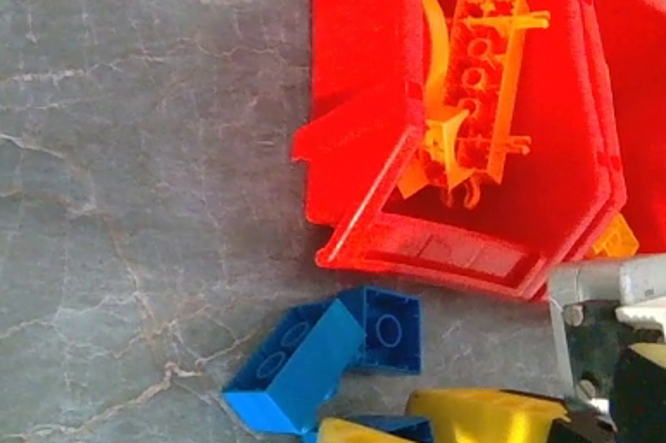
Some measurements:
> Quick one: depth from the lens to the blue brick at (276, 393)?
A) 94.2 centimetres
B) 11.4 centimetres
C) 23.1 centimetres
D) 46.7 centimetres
C) 23.1 centimetres
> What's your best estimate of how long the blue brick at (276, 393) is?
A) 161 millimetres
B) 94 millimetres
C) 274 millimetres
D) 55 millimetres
D) 55 millimetres
